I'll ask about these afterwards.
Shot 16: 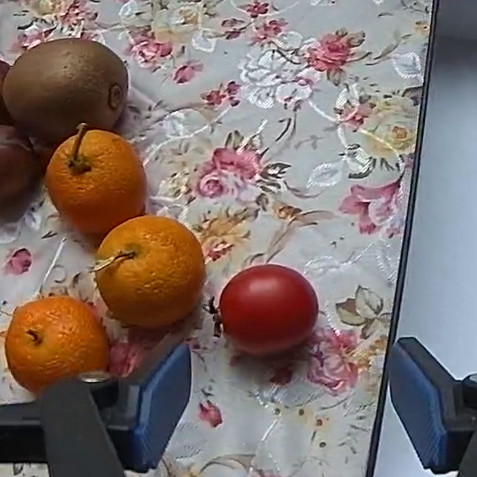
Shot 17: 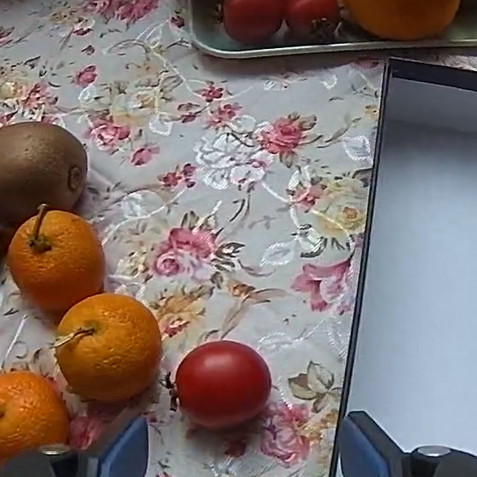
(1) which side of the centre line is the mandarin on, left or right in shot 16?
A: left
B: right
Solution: A
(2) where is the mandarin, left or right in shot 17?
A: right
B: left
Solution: B
